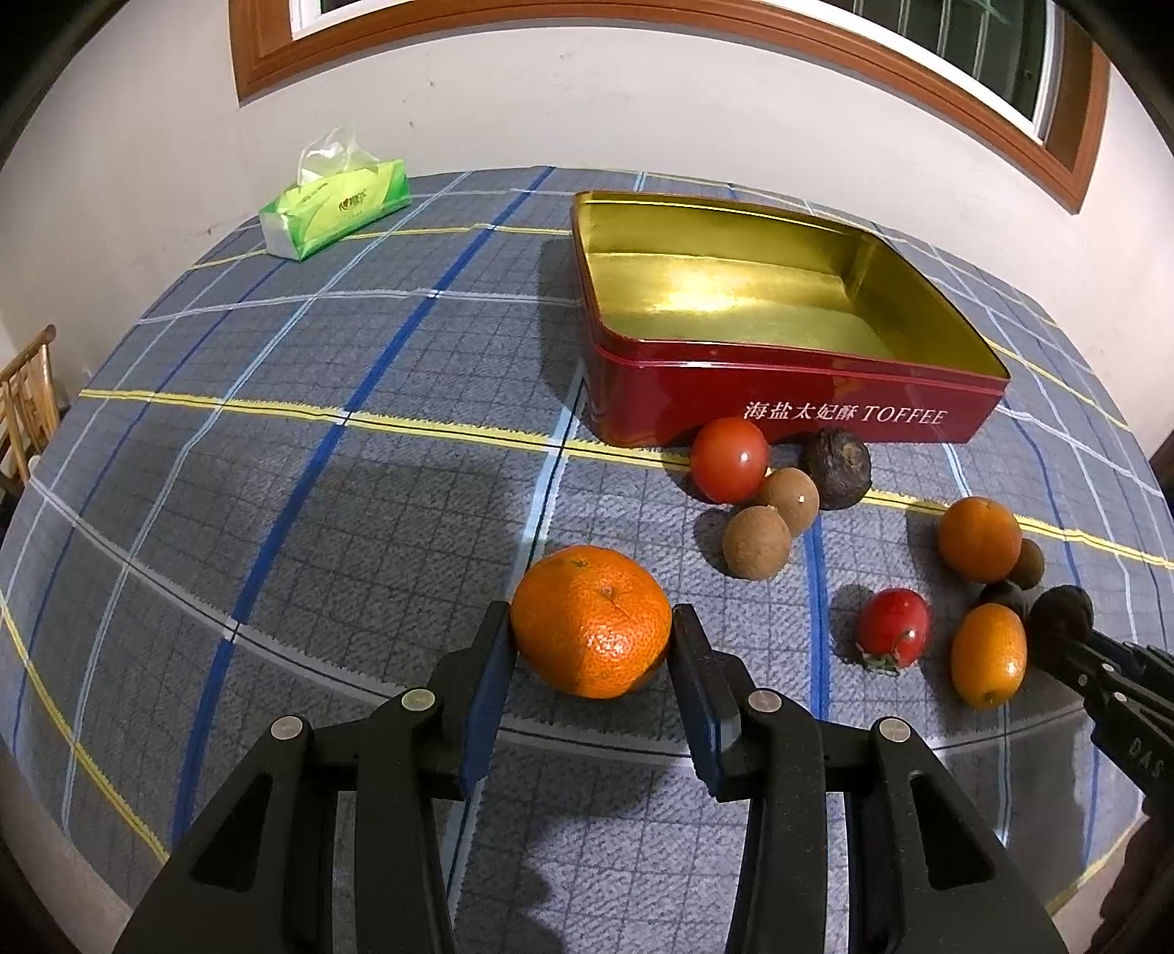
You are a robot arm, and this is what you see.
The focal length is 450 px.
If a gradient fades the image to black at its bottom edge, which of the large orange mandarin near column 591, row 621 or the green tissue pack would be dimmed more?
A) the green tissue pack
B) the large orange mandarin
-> B) the large orange mandarin
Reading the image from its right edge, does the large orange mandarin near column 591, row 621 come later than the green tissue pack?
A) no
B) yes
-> A) no
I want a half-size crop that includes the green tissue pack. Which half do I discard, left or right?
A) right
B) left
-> A) right
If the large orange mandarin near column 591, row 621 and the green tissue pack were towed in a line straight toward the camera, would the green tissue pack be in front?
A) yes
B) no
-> B) no
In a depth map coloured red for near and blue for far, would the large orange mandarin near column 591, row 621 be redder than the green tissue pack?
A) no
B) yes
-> B) yes
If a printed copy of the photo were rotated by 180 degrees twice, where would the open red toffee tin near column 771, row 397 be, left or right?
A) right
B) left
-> A) right
